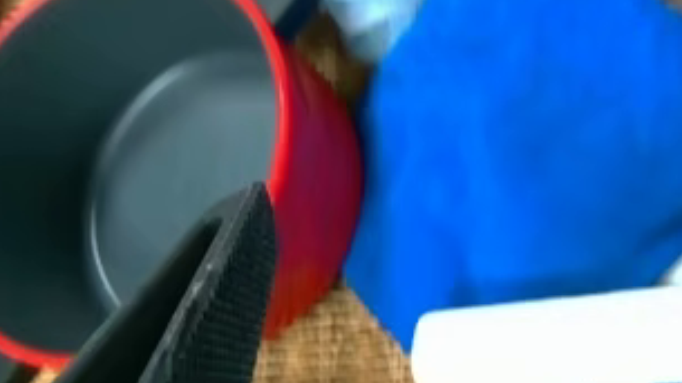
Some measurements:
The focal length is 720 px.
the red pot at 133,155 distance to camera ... 353 millimetres
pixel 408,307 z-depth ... 263 millimetres
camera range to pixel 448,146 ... 259 millimetres
